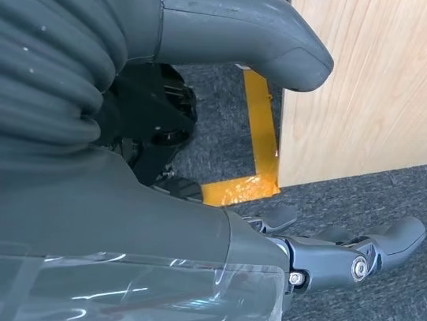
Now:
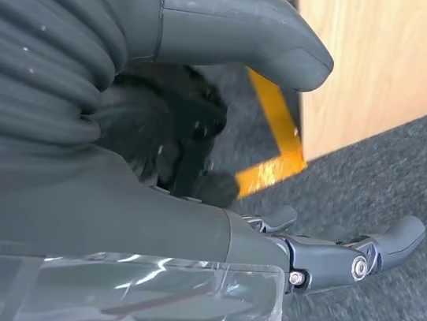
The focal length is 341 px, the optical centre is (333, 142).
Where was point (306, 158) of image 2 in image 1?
[280, 183]
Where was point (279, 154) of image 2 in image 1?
[254, 173]
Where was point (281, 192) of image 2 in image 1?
[245, 214]
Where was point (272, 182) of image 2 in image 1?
[239, 201]
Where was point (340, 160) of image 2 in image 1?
[316, 194]
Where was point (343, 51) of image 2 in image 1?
[333, 86]
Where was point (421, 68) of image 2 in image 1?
[415, 118]
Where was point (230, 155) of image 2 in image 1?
[201, 164]
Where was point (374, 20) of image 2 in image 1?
[371, 60]
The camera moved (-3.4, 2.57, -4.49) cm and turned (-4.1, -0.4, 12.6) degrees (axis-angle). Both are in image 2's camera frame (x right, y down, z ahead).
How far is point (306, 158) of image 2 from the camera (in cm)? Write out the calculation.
In image 1: (280, 183)
Lens distortion: small
Without the rotation = (280, 183) rotated by (4.1, 0.4, -12.6) degrees = (290, 169)
Shift in x = 290 − 306 = -16 px
Pixels from centre = 290 − 333 = -43 px
Depth = (focal length × move right − pixels from centre × move ahead) ÷ shift = (341 × (-3.4) − (-43) × (-4.49)) ÷ (-16) = (-1159.4 − 193.07) ÷ (-16) = -1352.47 ÷ (-16) = 84.5 cm
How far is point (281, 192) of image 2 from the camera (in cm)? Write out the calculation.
In image 1: (245, 214)
Lens distortion: small
Without the rotation = (245, 214) rotated by (4.1, 0.4, -12.6) degrees = (264, 206)
Shift in x = 264 − 281 = -17 px
Pixels from centre = 264 − 333 = -69 px
Depth = (focal length × move right − pixels from centre × move ahead) ÷ shift = (341 × (-3.4) − (-69) × (-4.49)) ÷ (-17) = (-1159.4 − 309.81) ÷ (-17) = -1469.21 ÷ (-17) = 86.4 cm
